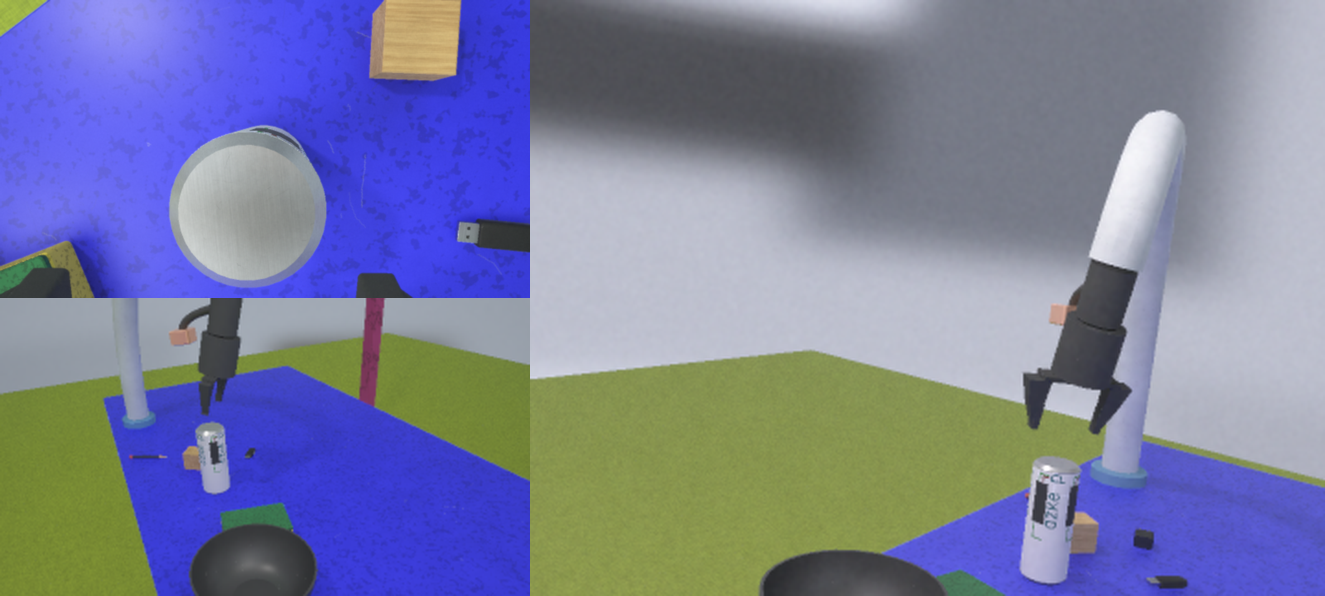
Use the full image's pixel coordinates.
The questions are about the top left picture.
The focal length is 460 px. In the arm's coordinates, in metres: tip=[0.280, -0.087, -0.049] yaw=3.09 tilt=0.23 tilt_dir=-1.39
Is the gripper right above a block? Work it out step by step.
Block: at (415, 40)
Spot straight below the gripper: (233, 244)
Gap right in the image ≈ 0.083 m
Gap up in the image ≈ 0.082 m
Image right, in the arm's axes = (cos(yaw), sin(yaw)) = (cos(3.09), sin(3.09)) = (-0.999, 0.052)
Image up, in the arm's axes = (-sin(yaw), cos(yaw)) = (-0.052, -0.999)
Move = gap right × image right + gap up × image up = 0.083 × (-0.999, 0.052) + 0.082 × (-0.052, -0.999) = (-0.087, -0.078) m
Target = tip + move = (0.280, -0.087) + (-0.087, -0.078) = (0.193, -0.165) m
Distance to move = √((-0.087)² + (-0.078)²) = 0.117 m
Lined up (within 0.02 m)? 0.117 ≥ 0.02, so no
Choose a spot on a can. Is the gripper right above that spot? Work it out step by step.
Can: at (248, 207)
Spot straight below the gripper: (233, 244)
Gap right in the image ≈ 0.005 m
Gap up in the image ≈ 0.012 m
Image right, in the arm's axes = (cos(yaw), sin(yaw)) = (cos(3.09), sin(3.09)) = (-0.999, 0.052)
Image up, in the arm's axes = (-sin(yaw), cos(yaw)) = (-0.052, -0.999)
Move = gap right × image right + gap up × image up = 0.005 × (-0.999, 0.052) + 0.012 × (-0.052, -0.999) = (-0.006, -0.012) m
Target = tip + move = (0.280, -0.087) + (-0.006, -0.012) = (0.274, -0.099) m
Distance to move = √((-0.006)² + (-0.012)²) = 0.013 m
Lined up (within 0.02 m)? 0.013 < 0.02, so yes
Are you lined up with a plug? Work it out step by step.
Plug: at (494, 234)
Spot straight below the gripper: (233, 244)
Gap right in the image ≈ 0.141 m
Gap up in the image ≈ -0.025 m (as if seen from straight overhead; perspective puts the point's pixel above the landing spot)
Image right, in the arm's axes = (cos(yaw), sin(yaw)) = (cos(3.09), sin(3.09)) = (-0.999, 0.052)
Image up, in the arm's axes = (-sin(yaw), cos(yaw)) = (-0.052, -0.999)
Move = gap right × image right + gap up × image up = 0.141 × (-0.999, 0.052) + (-0.025) × (-0.052, -0.999) = (-0.140, 0.032) m
Target = tip + move = (0.280, -0.087) + (-0.140, 0.032) = (0.140, -0.055) m
Distance to move = √((-0.140)² + 0.032²) = 0.144 m
Lined up (within 0.02 m)? 0.144 ≥ 0.02, so no
